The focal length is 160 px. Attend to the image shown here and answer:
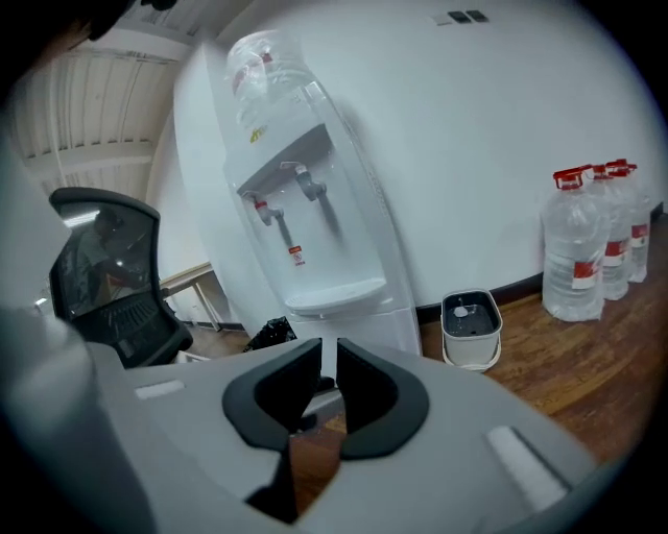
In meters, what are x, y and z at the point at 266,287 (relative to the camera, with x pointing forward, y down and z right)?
(0.655, 0.111, -0.292)

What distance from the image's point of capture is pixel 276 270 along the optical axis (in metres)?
0.35

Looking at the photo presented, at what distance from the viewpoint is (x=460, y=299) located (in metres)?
0.48

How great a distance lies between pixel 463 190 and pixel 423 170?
0.17m

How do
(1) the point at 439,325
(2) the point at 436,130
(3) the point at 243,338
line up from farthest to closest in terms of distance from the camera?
1. (3) the point at 243,338
2. (1) the point at 439,325
3. (2) the point at 436,130

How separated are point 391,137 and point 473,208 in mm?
405

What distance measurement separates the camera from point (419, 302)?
2.114 feet

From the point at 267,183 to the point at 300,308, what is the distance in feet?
0.88

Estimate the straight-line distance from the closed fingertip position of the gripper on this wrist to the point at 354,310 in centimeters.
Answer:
19.4

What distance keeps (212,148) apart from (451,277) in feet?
4.06

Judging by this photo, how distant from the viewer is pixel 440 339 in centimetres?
53.2

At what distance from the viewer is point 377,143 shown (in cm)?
50.2

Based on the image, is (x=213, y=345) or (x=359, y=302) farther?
(x=213, y=345)

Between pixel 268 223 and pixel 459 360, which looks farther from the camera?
pixel 459 360

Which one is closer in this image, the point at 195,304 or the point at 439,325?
the point at 439,325

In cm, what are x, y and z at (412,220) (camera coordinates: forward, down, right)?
(55.4, -15.9, 30.4)

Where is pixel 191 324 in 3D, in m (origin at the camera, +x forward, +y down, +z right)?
(2.290, 1.207, -2.716)

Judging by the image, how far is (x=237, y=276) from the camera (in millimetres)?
731

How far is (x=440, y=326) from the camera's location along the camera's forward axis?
592 millimetres

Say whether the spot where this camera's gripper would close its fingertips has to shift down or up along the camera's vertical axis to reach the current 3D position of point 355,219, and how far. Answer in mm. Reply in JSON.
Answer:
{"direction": "up", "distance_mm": 126}

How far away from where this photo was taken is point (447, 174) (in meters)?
0.45

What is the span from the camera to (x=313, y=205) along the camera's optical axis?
287 mm

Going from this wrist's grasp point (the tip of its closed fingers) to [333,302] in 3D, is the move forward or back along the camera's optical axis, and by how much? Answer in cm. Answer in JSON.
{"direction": "forward", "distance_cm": 16.6}

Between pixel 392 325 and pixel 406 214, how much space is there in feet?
1.46

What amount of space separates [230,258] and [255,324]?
40.3 centimetres

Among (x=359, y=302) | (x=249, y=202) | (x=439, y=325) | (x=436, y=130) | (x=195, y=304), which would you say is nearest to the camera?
(x=359, y=302)

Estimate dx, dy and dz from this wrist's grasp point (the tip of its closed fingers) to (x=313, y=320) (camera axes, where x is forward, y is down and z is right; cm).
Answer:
(23.6, 8.0, -3.7)
